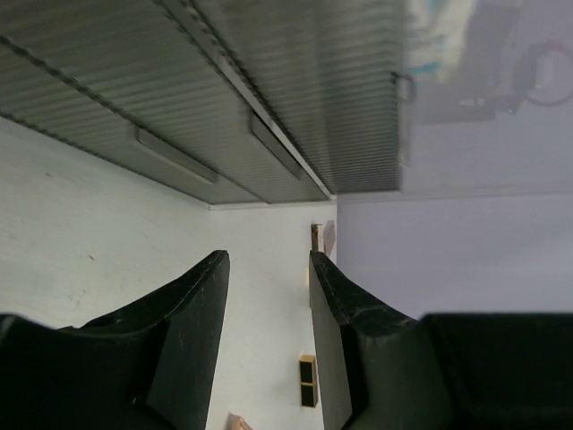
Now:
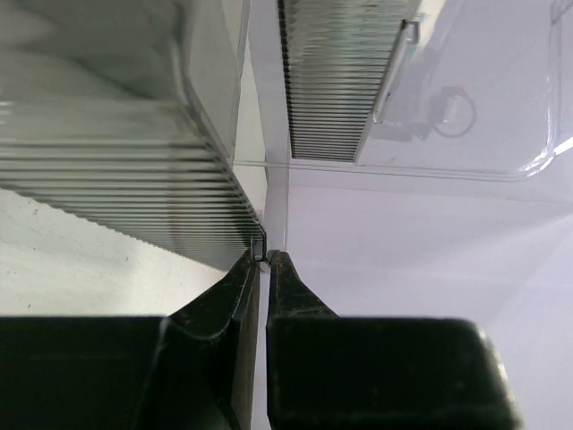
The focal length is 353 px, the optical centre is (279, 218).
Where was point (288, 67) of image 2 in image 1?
[291, 128]
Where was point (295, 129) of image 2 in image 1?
[324, 174]
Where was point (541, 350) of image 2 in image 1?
out of view
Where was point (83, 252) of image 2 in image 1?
hidden
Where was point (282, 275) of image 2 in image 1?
on the gripper
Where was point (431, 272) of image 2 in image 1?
[539, 269]
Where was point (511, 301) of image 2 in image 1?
out of view
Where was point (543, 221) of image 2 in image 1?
out of view
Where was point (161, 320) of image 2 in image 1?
on the gripper
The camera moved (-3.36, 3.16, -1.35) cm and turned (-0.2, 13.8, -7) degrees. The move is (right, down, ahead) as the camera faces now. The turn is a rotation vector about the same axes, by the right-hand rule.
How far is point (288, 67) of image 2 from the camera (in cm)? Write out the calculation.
Same point in image 1: (291, 128)
Lens distortion: small
With the camera's turn undone = (291, 128) rotated by (0.2, -13.8, 7) degrees = (216, 122)
Disparity in x = 216 - 288 = -72 px
Pixels from centre = 216 - 279 = -63 px
Depth = (focal length · move right - pixels from centre · move ahead) / disparity = (353 · (-3.36) - (-63) · (-1.35)) / (-72) = (-1186.08 - 85.05) / (-72) = -1271.13 / (-72) = 17.7 cm
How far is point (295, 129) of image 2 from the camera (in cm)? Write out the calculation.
Same point in image 1: (324, 174)
Lens distortion: small
With the camera's turn undone = (324, 174) rotated by (0.2, -13.8, 7) degrees = (244, 173)
Disparity in x = 244 - 295 = -51 px
Pixels from centre = 244 - 279 = -35 px
Depth = (focal length · move right - pixels from centre · move ahead) / disparity = (353 · (-3.36) - (-35) · (-1.35)) / (-51) = (-1186.08 - 47.25) / (-51) = -1233.33 / (-51) = 24.2 cm
